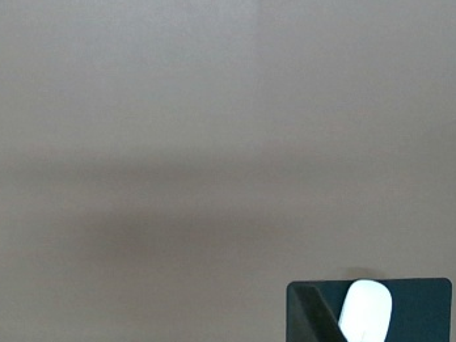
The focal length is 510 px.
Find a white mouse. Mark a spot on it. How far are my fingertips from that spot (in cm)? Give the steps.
Where the fingertips would meet: at (141, 297), depth ≈ 16.4 cm
White mouse: at (368, 303), depth ≈ 61.8 cm
Ahead = object depth - fingertip depth = 61.8 - 16.4 = 45.4 cm
Right of the fingertips ≈ 25.0 cm
Down from the fingertips ≈ 18.0 cm
Distance = √(ahead² + right² + down²) = √(45.4² + 25.0² + 18.0²) = 54.9 cm
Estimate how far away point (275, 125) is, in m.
0.608
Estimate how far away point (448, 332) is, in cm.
63.6
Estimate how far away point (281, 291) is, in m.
0.633
